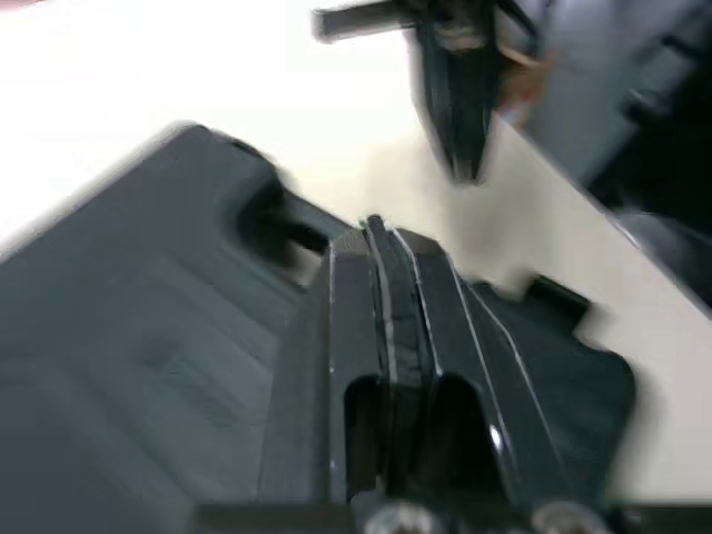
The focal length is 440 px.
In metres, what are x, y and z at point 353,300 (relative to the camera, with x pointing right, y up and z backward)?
(-0.001, -0.005, -0.065)

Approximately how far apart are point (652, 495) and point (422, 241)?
0.154 m

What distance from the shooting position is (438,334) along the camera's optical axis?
0.061m

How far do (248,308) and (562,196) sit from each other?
0.207m

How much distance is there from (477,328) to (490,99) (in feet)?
0.537

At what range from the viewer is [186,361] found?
0.164 metres

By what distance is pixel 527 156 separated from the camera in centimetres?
29.9

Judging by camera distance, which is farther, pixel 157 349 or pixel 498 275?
pixel 498 275

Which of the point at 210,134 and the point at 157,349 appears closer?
the point at 157,349

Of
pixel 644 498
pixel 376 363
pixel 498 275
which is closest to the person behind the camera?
pixel 376 363

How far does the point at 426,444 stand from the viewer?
0.201ft

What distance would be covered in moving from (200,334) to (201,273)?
29 millimetres

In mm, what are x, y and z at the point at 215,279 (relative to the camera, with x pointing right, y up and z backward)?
(-60, -5, -183)

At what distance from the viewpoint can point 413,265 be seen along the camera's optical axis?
0.235ft

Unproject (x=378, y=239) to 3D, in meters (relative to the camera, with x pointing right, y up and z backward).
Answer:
(0.004, 0.005, -0.080)

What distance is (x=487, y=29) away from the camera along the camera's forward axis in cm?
18.5

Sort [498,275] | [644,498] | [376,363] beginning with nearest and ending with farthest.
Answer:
[376,363] < [644,498] < [498,275]

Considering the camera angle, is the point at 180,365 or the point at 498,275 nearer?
the point at 180,365

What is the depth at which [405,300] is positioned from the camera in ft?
0.215

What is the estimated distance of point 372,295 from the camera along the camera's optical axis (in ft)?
0.217

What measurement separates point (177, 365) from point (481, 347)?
0.443 ft

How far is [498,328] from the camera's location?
68mm

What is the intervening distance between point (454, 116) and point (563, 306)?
0.333ft
